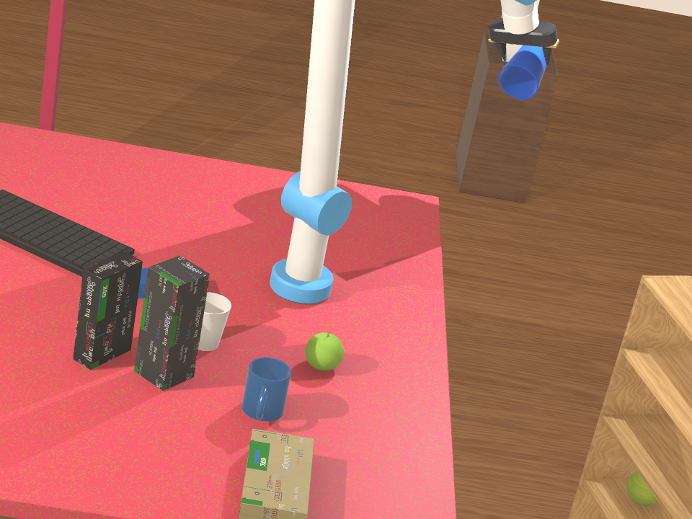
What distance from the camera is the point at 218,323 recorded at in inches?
105.53

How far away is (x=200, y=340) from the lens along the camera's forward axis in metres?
2.697

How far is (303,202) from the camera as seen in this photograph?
2.821 metres

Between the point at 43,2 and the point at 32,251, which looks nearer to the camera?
the point at 32,251

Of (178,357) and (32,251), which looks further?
(32,251)

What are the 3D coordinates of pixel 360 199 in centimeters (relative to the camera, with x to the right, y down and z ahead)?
(3.0, -12.0, 329.5)

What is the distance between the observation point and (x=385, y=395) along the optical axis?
8.822ft

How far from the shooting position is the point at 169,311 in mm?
2523

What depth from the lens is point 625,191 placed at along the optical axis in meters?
5.357

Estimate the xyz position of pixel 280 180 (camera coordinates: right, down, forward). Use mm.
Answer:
(-132, -158, 3304)

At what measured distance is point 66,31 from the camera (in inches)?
224.26

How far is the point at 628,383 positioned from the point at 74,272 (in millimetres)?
1254

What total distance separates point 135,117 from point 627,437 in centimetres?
230.2

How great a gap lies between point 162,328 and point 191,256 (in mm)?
444

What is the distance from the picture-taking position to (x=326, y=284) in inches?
114.25

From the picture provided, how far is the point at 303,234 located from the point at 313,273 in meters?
0.080

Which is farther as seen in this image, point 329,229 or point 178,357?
point 329,229
